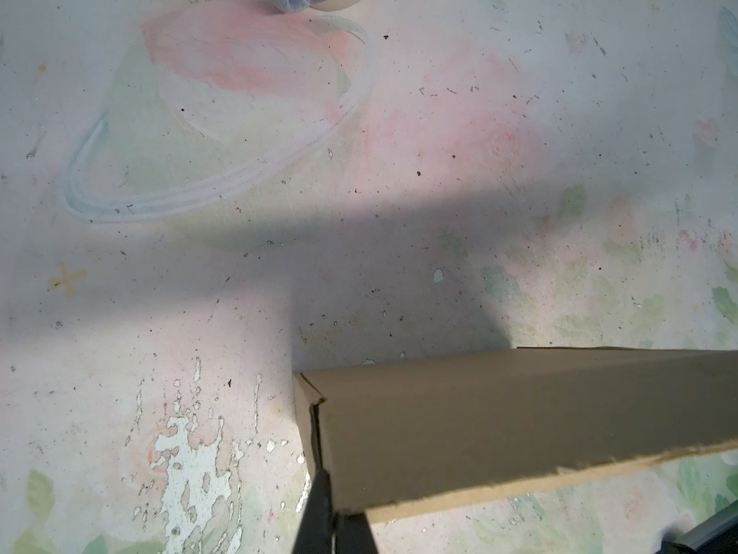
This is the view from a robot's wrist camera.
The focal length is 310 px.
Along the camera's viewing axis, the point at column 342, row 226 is 26.8 cm out.
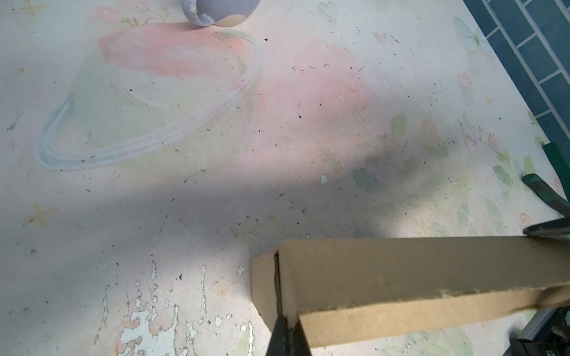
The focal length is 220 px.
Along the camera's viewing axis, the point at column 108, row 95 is 25.0 cm out.
